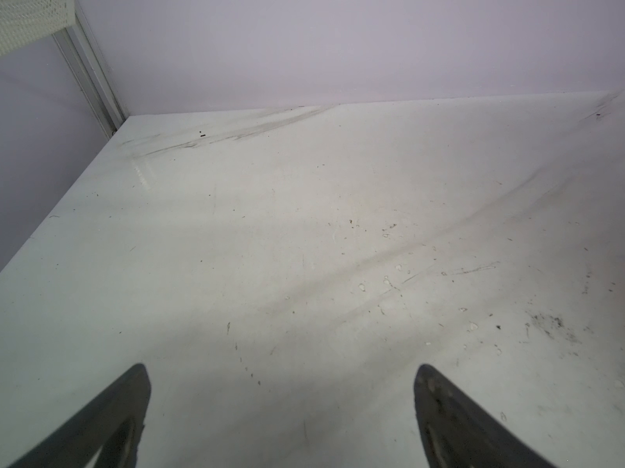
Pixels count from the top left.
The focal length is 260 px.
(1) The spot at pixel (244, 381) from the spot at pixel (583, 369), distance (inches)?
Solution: 8 in.
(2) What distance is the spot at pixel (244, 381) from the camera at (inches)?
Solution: 6 in.
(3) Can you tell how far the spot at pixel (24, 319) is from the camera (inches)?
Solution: 7 in.
